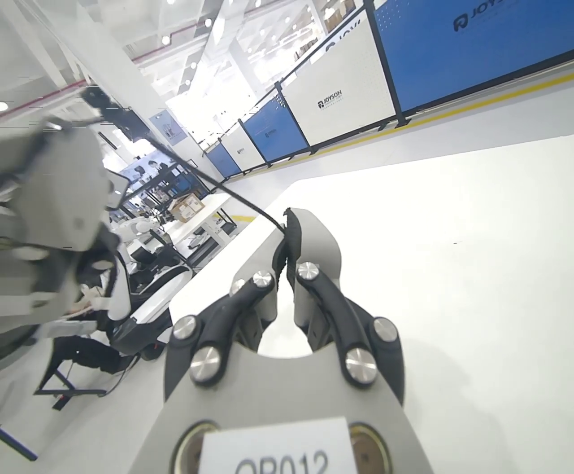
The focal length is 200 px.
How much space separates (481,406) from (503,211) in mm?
218

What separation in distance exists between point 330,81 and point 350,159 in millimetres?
951

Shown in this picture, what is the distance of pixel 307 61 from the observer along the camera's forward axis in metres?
2.328

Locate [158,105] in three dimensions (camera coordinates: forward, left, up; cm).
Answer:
(341.4, 241.7, 200.3)

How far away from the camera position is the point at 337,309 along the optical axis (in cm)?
7.0

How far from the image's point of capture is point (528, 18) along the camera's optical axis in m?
1.278

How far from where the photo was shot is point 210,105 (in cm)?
475.0

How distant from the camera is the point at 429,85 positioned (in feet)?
5.987

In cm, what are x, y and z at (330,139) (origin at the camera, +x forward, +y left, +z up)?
(287.3, -43.1, 119.7)

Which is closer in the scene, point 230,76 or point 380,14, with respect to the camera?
point 380,14

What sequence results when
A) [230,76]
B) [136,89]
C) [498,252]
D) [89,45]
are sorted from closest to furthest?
[498,252]
[89,45]
[136,89]
[230,76]

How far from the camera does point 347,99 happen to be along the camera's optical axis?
2362mm

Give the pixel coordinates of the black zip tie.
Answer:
[233,194]

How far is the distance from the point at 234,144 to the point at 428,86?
3.460 meters

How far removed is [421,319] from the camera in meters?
0.213

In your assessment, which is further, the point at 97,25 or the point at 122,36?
the point at 122,36

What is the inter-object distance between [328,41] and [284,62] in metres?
2.839

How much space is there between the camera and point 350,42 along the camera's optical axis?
77.41 inches
